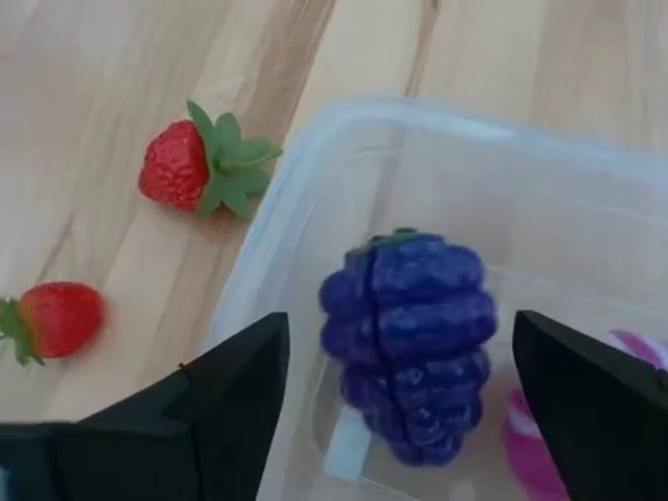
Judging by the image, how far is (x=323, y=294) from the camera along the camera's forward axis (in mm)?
122

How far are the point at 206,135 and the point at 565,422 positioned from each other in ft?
0.45

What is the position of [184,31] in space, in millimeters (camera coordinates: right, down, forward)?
(-69, -101, 210)

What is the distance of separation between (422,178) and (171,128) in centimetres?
9.3

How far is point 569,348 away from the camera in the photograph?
0.08 meters

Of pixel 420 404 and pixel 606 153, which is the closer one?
pixel 420 404

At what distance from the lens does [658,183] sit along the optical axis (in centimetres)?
16.4

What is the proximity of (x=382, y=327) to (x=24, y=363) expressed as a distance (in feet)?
0.42

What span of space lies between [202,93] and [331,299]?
0.12 metres

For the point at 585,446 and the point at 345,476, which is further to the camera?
the point at 345,476

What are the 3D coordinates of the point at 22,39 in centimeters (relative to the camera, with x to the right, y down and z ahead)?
(-14.5, -9.9, 21.6)

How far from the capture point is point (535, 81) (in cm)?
18.4

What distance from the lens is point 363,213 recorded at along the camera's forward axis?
17.1 cm

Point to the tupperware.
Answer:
(327, 181)

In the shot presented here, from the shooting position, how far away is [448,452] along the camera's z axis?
0.12m

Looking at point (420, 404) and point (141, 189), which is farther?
point (141, 189)

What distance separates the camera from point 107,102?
0.654 ft

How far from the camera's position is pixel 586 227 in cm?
16.1
